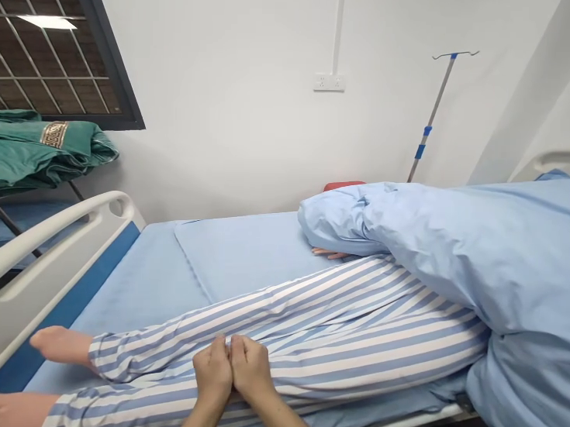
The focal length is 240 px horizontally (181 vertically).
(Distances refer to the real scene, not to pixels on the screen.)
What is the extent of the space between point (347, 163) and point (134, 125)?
1.177 metres

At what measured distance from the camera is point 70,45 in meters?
1.102

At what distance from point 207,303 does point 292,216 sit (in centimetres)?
60.2

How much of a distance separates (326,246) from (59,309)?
727 mm

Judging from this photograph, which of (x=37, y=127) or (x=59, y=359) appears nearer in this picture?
(x=59, y=359)

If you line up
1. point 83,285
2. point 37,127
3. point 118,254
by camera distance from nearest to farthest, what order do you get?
point 83,285 → point 118,254 → point 37,127

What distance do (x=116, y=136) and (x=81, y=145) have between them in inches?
10.71

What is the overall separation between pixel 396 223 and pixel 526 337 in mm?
302

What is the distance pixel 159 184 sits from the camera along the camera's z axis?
53.54 inches

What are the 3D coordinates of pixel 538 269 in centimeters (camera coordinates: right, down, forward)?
(37.6, 11.0, 35.4)

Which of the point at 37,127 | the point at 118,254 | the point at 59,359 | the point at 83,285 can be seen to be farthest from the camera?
the point at 37,127

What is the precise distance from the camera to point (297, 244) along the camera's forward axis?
0.894 metres

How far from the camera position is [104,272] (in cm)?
75.4

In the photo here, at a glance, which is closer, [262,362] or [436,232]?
[262,362]

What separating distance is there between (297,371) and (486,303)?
0.349m

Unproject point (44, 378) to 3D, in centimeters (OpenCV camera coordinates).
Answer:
(-47.1, 42.7, 47.7)

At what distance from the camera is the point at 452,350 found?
1.415ft

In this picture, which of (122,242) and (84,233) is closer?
(84,233)

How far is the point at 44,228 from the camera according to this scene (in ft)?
1.826

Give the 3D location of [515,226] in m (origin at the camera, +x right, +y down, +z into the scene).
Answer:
(0.429, 0.032, 0.443)

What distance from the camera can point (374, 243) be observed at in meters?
0.681

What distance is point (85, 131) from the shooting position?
1.094 m

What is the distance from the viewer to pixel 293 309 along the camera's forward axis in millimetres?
571
